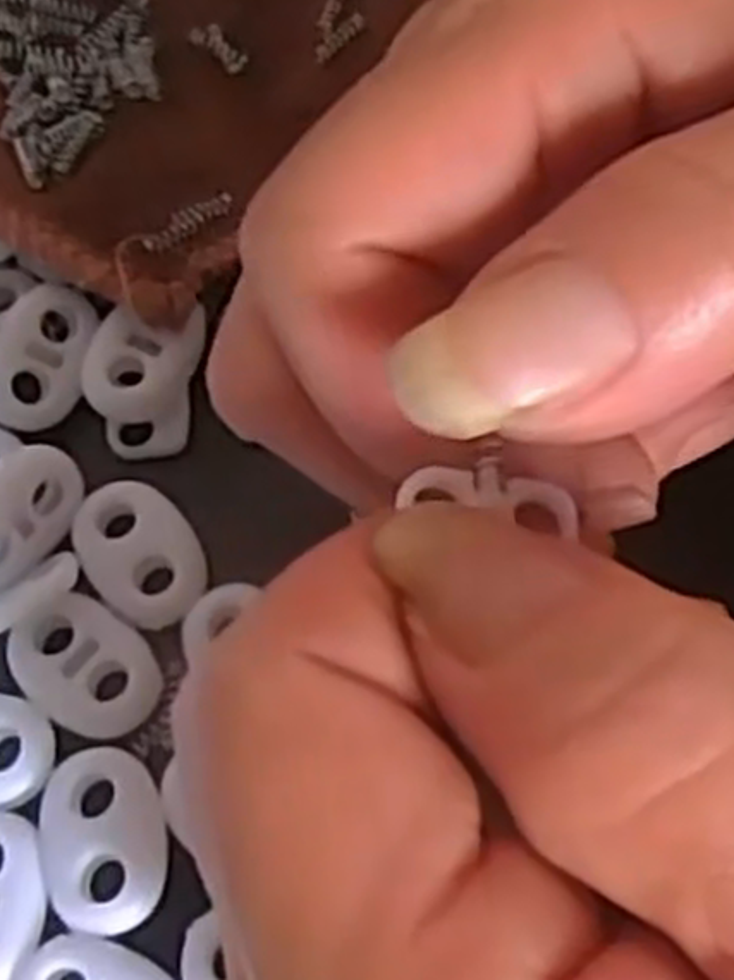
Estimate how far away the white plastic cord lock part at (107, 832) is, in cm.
16.7
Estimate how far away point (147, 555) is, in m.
0.183
